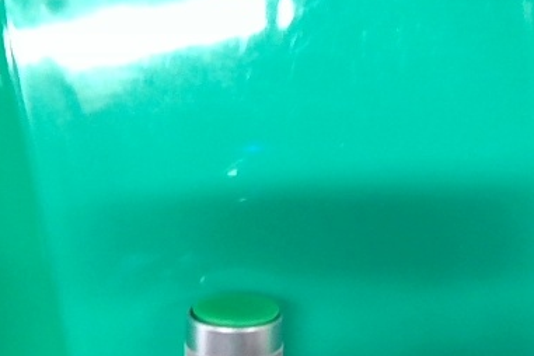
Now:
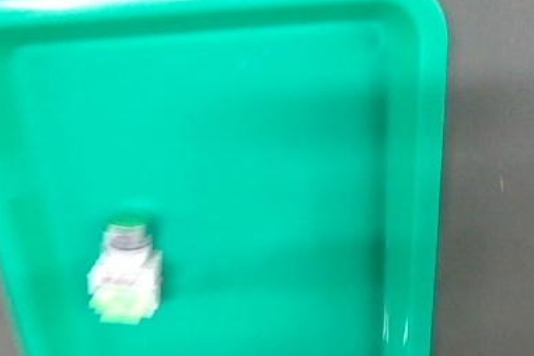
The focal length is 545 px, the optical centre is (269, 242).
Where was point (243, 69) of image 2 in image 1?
out of view
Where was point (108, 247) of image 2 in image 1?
out of view
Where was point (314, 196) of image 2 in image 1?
out of view
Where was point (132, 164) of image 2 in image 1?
[244, 195]
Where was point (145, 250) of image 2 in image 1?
out of view
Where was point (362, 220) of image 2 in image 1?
out of view
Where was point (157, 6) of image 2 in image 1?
out of view
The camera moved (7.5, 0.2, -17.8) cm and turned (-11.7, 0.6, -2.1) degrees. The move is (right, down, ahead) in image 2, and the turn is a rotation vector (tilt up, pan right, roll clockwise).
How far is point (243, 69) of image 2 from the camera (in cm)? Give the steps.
In image 1: out of view, so can't triangulate
Depth ≈ 30.7 cm
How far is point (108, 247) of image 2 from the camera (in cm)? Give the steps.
In image 1: out of view, so can't triangulate
Depth ≈ 32.9 cm
